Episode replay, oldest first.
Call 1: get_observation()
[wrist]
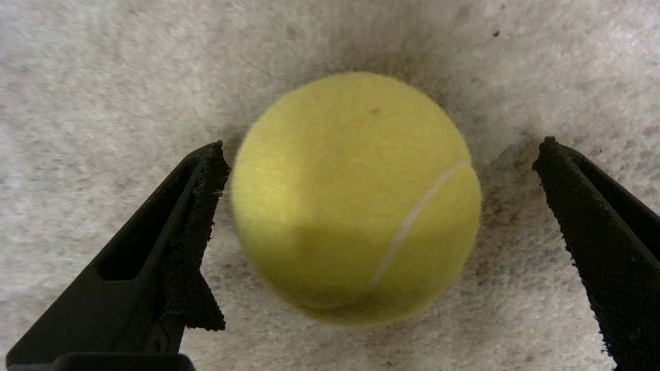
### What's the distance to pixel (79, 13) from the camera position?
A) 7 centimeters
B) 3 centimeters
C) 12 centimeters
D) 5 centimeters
C) 12 centimeters

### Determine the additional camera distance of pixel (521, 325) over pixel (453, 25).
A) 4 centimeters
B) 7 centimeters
A) 4 centimeters

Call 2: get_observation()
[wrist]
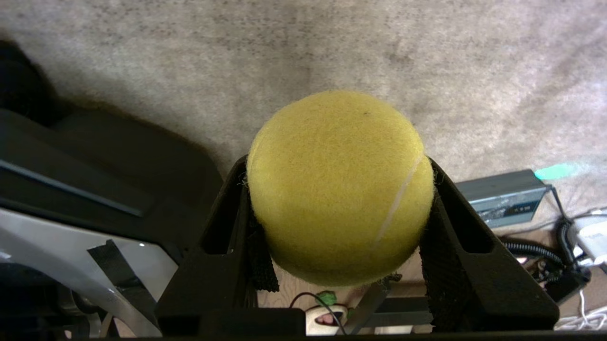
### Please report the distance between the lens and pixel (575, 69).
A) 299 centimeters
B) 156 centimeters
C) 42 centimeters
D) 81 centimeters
C) 42 centimeters

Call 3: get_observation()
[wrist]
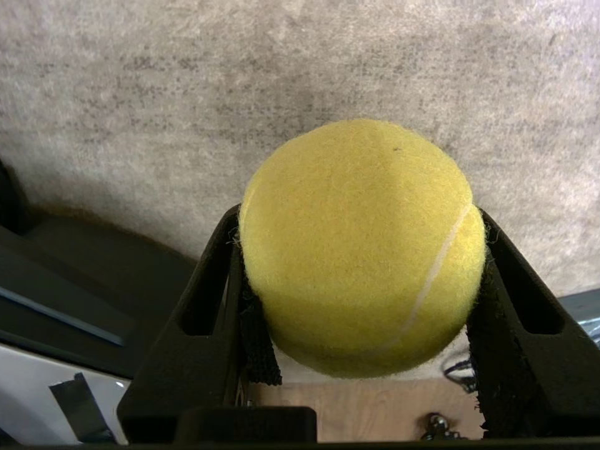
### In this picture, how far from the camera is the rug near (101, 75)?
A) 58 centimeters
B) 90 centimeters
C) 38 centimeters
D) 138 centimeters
C) 38 centimeters

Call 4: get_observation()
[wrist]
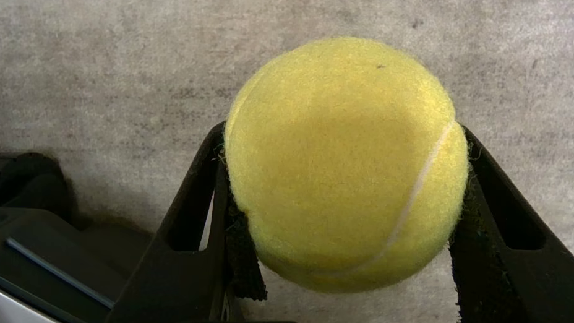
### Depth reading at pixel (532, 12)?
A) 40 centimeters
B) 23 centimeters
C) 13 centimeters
A) 40 centimeters

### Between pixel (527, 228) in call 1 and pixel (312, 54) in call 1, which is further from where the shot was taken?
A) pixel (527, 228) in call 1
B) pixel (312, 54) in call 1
A) pixel (527, 228) in call 1

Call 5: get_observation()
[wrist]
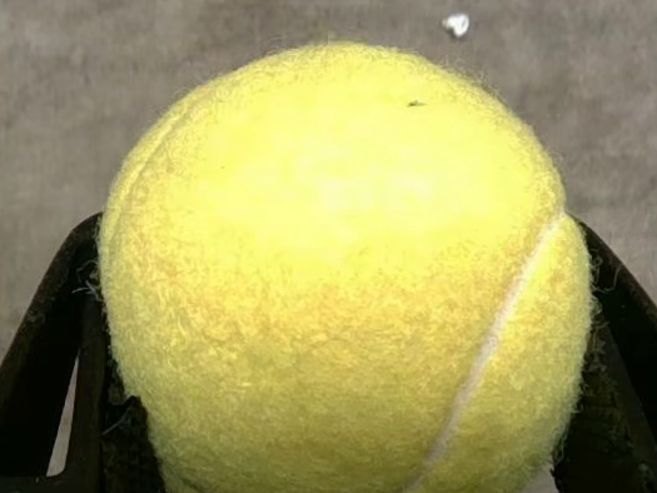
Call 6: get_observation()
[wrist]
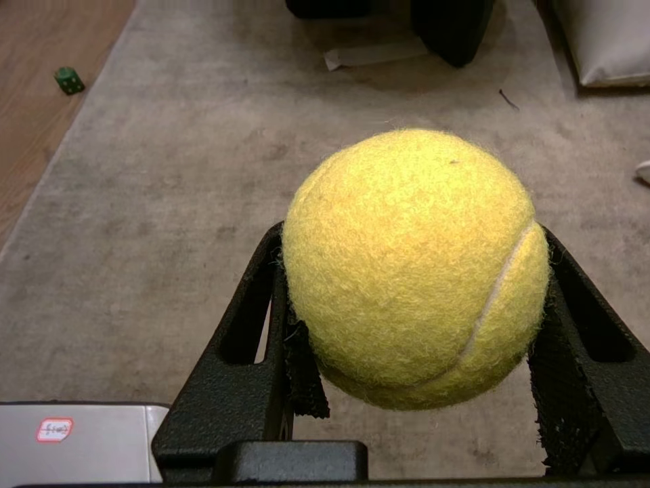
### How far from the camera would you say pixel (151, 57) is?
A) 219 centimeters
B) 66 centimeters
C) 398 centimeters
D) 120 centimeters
D) 120 centimeters

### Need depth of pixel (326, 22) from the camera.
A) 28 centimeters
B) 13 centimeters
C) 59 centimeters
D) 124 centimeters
D) 124 centimeters

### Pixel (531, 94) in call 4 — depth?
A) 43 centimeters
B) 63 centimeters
A) 43 centimeters

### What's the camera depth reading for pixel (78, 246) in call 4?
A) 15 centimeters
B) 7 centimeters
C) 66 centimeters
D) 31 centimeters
D) 31 centimeters

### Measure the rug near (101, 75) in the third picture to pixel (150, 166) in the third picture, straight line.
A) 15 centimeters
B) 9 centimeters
B) 9 centimeters

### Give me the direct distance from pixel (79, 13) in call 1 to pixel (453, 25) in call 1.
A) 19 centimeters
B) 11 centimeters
B) 11 centimeters

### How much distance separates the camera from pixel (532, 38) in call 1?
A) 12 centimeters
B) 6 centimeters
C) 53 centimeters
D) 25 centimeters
A) 12 centimeters

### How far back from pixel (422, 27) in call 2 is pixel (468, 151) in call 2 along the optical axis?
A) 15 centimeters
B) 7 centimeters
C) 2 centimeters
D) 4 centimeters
A) 15 centimeters

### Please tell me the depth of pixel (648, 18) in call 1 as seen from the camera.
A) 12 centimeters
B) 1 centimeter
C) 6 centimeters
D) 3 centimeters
A) 12 centimeters

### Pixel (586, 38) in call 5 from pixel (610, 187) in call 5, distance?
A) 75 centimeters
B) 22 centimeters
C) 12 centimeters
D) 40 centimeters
C) 12 centimeters

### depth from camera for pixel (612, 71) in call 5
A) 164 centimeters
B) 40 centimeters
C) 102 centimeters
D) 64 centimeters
D) 64 centimeters

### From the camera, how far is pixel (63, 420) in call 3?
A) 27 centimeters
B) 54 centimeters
A) 27 centimeters

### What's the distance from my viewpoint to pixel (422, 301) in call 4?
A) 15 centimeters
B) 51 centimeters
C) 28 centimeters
B) 51 centimeters

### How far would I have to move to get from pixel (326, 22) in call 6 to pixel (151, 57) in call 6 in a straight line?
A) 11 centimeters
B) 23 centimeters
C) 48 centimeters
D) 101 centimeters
C) 48 centimeters

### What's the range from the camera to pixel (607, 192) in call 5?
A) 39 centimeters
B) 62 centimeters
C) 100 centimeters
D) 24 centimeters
B) 62 centimeters

